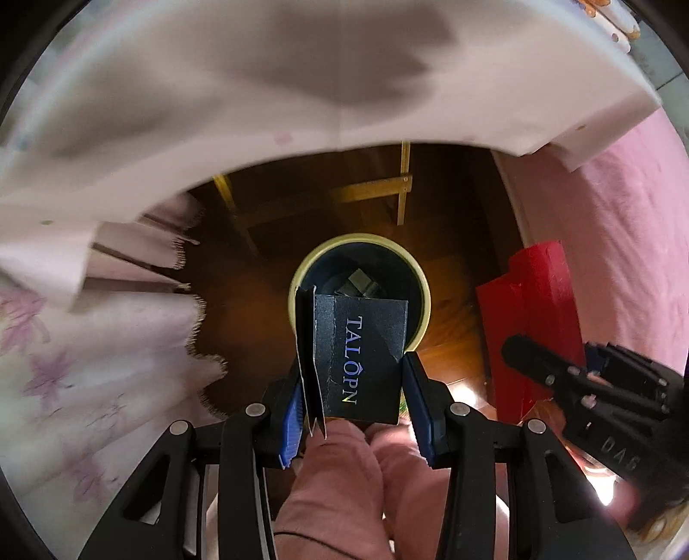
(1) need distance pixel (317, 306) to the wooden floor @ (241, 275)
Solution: 0.623 m.
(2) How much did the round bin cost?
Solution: Can't tell from the photo.
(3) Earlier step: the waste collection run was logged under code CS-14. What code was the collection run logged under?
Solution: The collection run was logged under code CS-14.
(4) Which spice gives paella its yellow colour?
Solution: Saffron.
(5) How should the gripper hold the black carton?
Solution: Grip it gently by its sides so the thin card isn't crushed, and keep it over the bin before letting go.
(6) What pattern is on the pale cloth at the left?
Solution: It has pinkish-purple star or flower shapes.
